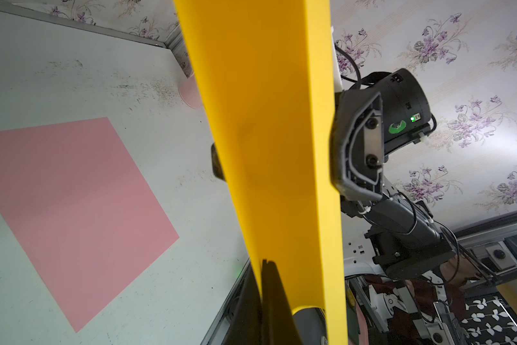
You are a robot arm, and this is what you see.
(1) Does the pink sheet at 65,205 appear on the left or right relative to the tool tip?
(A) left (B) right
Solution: (A)
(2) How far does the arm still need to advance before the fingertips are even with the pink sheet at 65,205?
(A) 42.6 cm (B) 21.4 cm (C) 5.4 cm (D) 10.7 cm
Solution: (B)
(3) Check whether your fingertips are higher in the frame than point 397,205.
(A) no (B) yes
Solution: (A)
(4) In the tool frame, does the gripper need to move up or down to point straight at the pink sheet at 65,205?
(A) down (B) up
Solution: (A)
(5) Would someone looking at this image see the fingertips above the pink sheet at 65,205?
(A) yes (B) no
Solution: (B)
